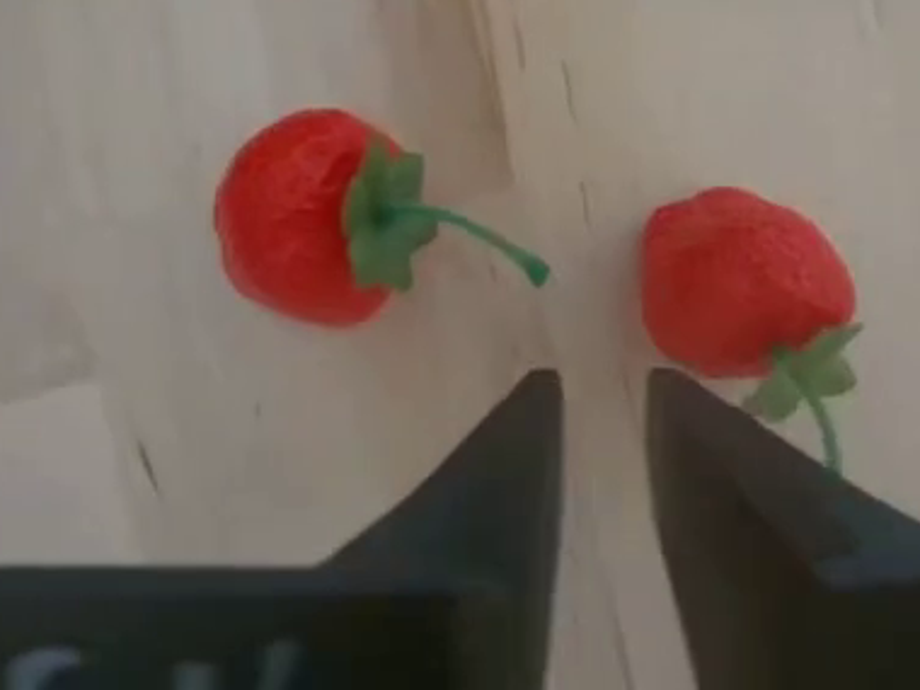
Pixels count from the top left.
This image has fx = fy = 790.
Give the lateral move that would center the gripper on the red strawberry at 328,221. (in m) Left: 0.046 metres.
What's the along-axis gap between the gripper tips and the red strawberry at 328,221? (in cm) Around 3.1 centimetres.
